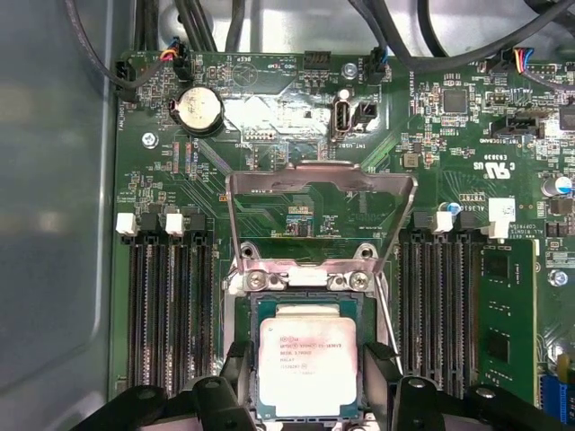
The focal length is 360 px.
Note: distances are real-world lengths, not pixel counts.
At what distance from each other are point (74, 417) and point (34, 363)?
0.040 metres

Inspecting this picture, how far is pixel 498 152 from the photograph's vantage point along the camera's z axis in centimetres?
17.2

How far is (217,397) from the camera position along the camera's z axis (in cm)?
9.9

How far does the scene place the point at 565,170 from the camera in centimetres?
17.2

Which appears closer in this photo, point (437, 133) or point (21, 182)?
point (21, 182)

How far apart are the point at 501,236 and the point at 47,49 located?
0.187 metres

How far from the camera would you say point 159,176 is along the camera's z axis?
6.58 inches

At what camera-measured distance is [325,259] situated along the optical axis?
6.57 inches

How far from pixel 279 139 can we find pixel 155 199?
6.5 cm

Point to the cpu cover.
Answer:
(321, 178)

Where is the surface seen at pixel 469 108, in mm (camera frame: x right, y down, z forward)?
(90, -55, 173)

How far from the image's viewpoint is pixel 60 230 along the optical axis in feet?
0.428

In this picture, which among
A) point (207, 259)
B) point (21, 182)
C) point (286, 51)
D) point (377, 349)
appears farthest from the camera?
point (286, 51)

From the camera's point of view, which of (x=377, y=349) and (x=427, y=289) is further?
(x=427, y=289)

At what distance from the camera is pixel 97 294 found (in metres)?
0.156

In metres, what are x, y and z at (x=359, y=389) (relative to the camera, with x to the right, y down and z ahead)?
(0.033, 0.076, 0.158)

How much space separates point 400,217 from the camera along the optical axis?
0.165 meters

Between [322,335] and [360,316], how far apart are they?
2.0cm
